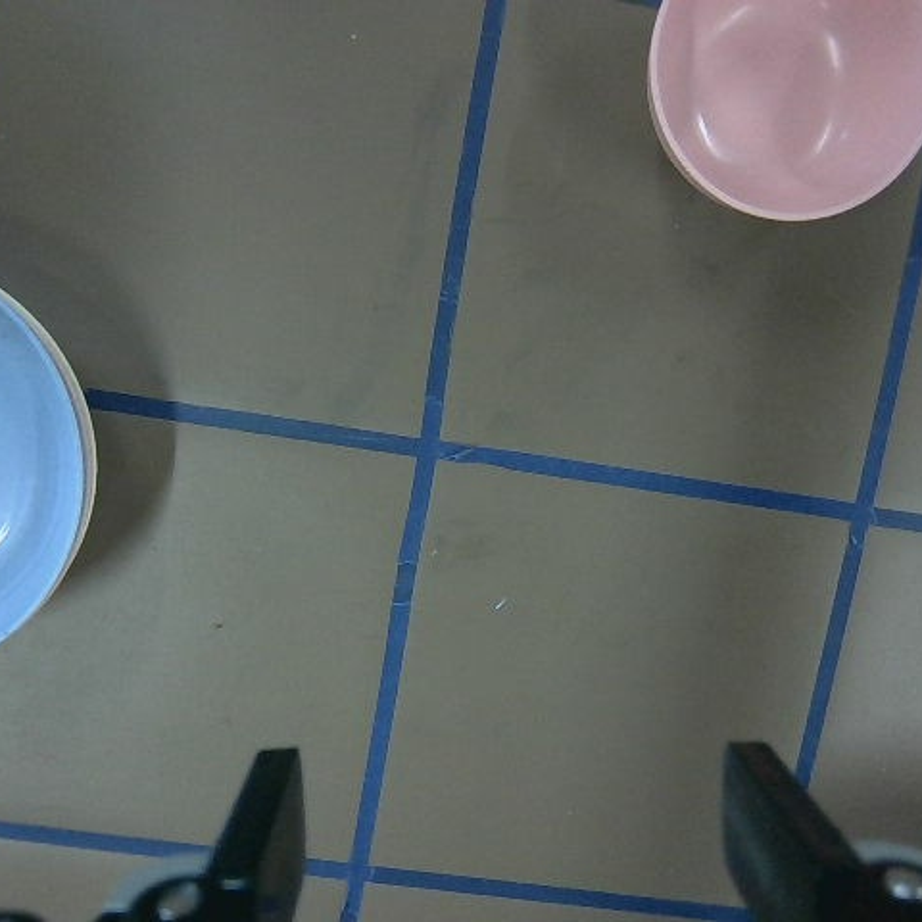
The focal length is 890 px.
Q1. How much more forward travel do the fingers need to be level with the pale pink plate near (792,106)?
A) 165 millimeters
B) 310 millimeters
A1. B)

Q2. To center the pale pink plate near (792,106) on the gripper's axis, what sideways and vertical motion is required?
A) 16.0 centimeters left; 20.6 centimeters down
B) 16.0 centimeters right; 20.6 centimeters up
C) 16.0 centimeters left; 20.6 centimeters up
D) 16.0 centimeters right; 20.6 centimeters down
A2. B)

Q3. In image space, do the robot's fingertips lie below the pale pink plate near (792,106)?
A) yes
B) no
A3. A)

